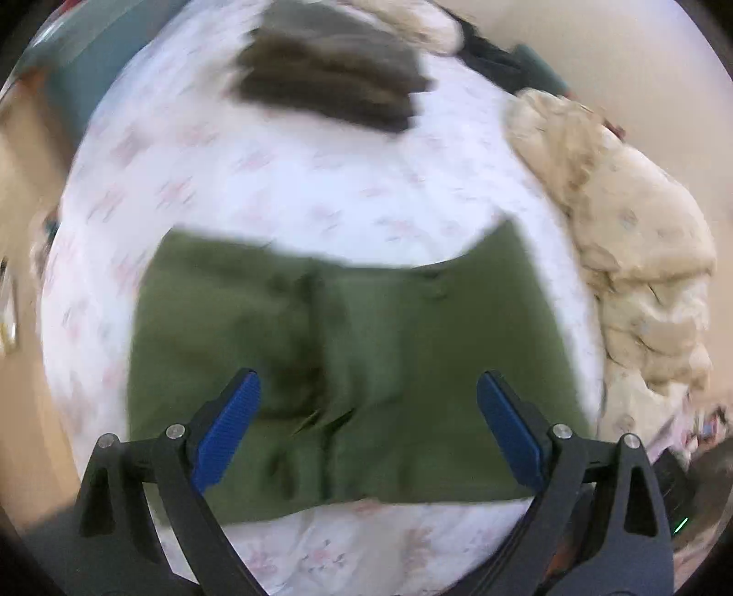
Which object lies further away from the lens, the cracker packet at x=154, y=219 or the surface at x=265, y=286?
not in view
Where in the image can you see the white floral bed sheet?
x=275, y=184
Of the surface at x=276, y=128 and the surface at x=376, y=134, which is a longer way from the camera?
surface at x=376, y=134
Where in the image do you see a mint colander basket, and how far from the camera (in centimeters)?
no mint colander basket in this image
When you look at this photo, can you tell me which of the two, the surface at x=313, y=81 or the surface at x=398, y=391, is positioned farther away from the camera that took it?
surface at x=313, y=81
